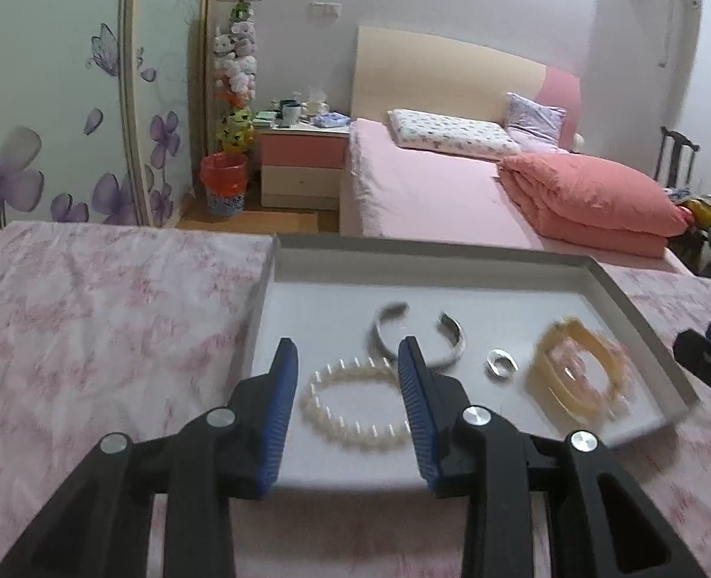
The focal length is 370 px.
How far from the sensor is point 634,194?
38.70 inches

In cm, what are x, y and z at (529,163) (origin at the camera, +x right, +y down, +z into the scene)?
(64.7, -45.3, 118.3)

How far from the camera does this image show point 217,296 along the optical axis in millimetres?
273

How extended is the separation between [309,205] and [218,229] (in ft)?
1.644

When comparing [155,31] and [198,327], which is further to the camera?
[155,31]

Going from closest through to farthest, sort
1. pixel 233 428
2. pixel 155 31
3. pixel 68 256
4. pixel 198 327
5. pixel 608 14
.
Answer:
pixel 233 428 < pixel 198 327 < pixel 68 256 < pixel 155 31 < pixel 608 14

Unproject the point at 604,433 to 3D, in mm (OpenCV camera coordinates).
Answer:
(174, 105, 197)

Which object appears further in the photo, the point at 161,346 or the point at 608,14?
the point at 608,14

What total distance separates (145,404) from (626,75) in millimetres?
2985

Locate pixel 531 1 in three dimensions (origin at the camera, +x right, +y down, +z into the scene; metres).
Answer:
(1.077, -1.680, 1.476)

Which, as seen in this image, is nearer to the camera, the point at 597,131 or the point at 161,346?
the point at 161,346

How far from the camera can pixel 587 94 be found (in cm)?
181.8

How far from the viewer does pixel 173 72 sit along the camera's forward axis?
1.336 metres

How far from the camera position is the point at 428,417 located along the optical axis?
0.085m

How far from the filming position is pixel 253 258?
0.319 metres

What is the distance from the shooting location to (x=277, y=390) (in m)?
0.095

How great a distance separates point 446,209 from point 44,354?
1.135 metres

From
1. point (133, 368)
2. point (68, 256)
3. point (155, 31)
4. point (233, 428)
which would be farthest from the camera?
point (155, 31)

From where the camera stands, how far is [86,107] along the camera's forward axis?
82.0 cm

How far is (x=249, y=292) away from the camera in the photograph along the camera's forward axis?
0.925 ft

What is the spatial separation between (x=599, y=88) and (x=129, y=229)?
8.890 ft

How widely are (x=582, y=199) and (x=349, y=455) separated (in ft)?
3.723

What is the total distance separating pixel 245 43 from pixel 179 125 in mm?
539
